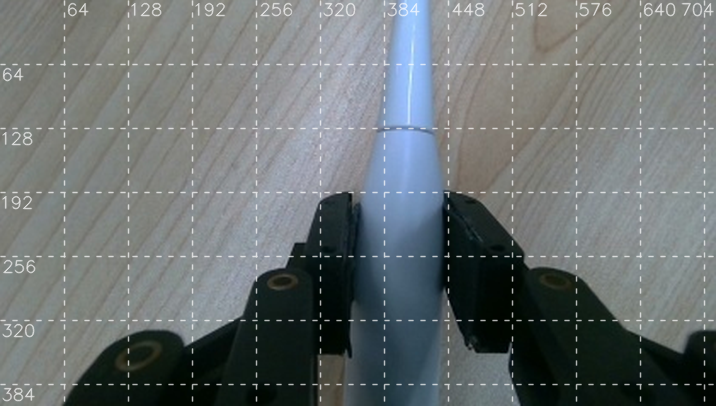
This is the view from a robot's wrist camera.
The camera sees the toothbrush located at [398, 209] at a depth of 8.6 cm.
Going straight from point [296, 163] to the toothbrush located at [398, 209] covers 4.2 cm.
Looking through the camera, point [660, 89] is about 11.5 cm away.
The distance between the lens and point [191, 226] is 11.3 cm.
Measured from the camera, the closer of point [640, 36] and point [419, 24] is point [419, 24].
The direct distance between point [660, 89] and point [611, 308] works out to 7.0 cm.
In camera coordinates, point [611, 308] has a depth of 11.3 cm.
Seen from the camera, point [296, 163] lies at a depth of 11.4 cm.
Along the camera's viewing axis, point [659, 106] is 11.5 cm out.
